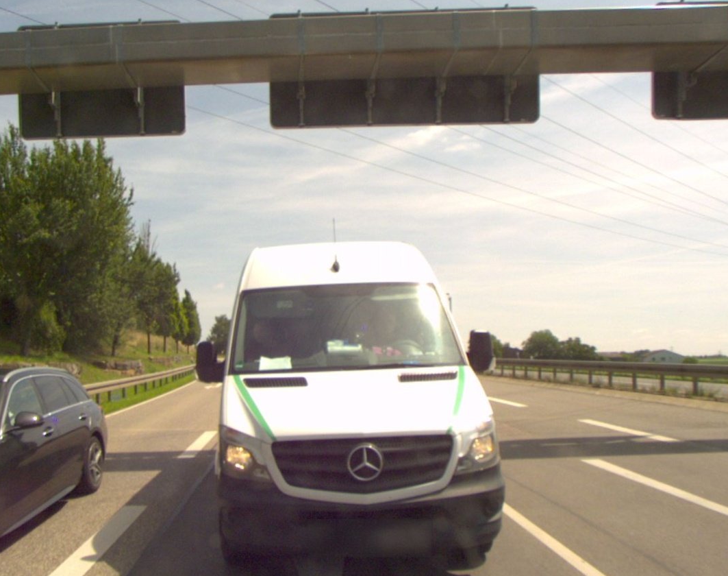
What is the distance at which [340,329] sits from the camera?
6.02 metres

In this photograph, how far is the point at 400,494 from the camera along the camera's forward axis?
3.64m

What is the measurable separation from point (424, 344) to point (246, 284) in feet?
5.77

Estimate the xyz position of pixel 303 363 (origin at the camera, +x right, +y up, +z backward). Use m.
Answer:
(-0.59, -0.70, -5.68)

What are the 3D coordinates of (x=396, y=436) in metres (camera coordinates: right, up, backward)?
(0.18, -0.93, -3.87)

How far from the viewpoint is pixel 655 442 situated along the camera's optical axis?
10525 millimetres

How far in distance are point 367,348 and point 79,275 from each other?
19.2 metres

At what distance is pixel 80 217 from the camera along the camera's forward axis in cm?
1962

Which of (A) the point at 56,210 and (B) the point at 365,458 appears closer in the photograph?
(B) the point at 365,458

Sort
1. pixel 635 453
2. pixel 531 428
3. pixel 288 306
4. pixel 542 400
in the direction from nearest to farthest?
1. pixel 288 306
2. pixel 635 453
3. pixel 531 428
4. pixel 542 400

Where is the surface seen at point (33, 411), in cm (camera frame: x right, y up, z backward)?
(-322, -118, -559)

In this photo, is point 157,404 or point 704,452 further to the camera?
point 157,404

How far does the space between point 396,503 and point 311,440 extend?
2.05ft

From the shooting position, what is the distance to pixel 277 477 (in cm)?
354

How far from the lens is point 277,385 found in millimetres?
4628

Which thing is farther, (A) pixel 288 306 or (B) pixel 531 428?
(B) pixel 531 428

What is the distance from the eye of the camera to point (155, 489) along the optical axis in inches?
286

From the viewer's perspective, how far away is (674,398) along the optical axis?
53.0 ft

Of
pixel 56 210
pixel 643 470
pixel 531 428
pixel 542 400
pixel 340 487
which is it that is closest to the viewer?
pixel 340 487

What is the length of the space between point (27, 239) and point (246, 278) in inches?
658

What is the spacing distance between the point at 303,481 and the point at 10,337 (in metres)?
23.3

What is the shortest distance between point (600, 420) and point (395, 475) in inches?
428

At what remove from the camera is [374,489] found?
354 cm
